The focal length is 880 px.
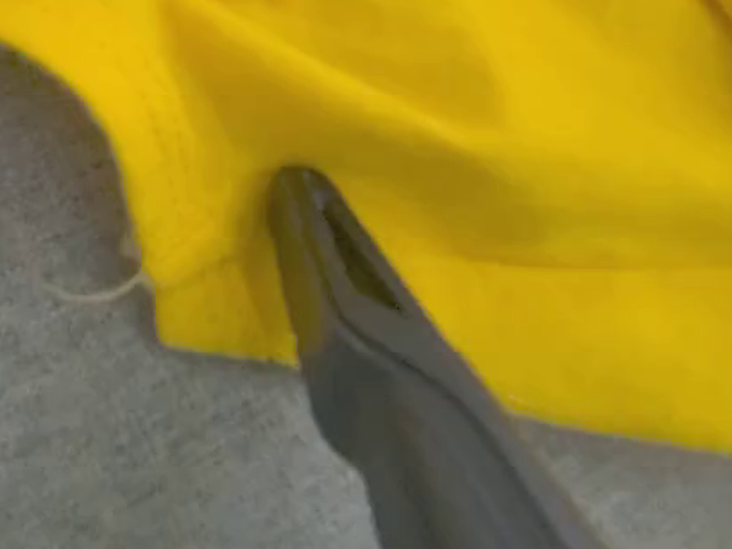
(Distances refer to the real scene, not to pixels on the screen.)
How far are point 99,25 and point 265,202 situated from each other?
0.030 metres

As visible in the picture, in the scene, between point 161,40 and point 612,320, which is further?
point 612,320

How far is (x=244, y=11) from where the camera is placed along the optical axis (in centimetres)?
11.1

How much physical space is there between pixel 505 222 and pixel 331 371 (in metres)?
0.046

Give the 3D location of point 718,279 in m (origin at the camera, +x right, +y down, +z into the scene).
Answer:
(0.048, 0.000, 0.146)

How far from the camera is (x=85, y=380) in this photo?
9.1 centimetres

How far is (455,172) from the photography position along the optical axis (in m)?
0.118

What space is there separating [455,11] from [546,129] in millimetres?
19

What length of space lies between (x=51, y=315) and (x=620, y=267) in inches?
3.24

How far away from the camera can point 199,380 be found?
99 mm

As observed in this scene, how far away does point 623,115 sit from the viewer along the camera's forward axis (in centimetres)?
13.3

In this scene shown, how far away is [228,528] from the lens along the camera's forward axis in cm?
9.6

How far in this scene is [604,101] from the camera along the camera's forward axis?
132mm

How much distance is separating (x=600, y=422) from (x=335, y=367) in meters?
0.056

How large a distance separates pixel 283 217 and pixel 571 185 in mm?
42

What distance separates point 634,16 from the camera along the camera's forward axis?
5.38 inches

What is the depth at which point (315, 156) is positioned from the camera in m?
0.112

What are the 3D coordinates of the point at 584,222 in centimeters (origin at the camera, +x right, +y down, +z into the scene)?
(2.8, -0.8, 13.0)

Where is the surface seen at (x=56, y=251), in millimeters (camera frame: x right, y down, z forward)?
(-33, -2, 94)
